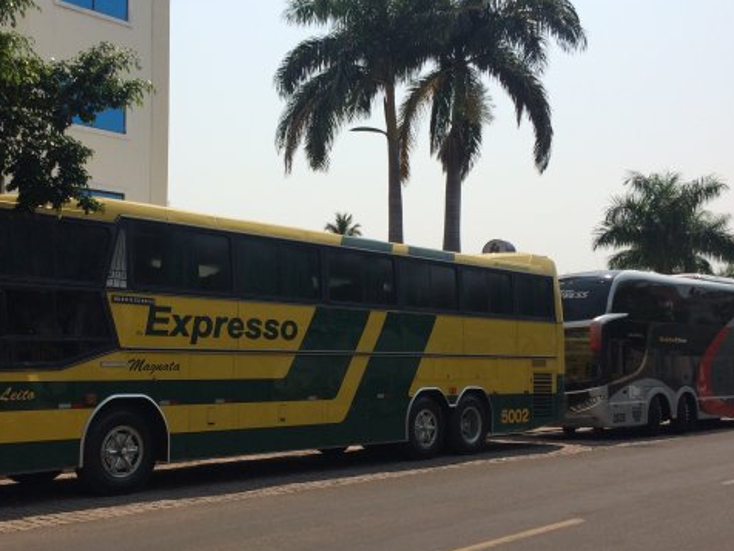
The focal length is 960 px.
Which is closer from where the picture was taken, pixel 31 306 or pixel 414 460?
pixel 31 306

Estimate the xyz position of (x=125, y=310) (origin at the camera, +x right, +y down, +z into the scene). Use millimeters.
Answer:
(-2948, 433, 11638)

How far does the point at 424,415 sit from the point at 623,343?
7253mm

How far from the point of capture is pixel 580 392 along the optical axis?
69.7 ft

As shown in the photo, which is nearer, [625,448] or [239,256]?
[239,256]

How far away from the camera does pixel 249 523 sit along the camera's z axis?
382 inches

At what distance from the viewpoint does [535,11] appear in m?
26.7

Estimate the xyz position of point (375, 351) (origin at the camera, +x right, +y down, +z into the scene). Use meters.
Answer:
(0.13, 1.19, 15.13)

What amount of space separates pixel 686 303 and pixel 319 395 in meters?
13.3

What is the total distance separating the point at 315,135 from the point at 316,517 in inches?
671

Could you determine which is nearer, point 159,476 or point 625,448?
point 159,476

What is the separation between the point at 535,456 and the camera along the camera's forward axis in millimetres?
17203

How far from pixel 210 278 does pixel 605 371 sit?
11413 millimetres

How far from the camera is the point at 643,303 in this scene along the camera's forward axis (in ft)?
73.8

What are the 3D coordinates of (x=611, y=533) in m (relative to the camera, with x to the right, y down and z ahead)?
(2.30, 2.42, 9.06)

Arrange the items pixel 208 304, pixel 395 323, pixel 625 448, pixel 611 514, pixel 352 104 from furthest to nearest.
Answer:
pixel 352 104 → pixel 625 448 → pixel 395 323 → pixel 208 304 → pixel 611 514

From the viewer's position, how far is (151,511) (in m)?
10.6

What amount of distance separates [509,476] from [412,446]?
2530 millimetres

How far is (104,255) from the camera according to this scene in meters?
11.5

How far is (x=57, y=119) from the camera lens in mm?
10551

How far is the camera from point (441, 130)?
2612 centimetres

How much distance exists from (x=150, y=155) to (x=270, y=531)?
15.6 meters

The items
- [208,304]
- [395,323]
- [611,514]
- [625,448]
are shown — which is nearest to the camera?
[611,514]
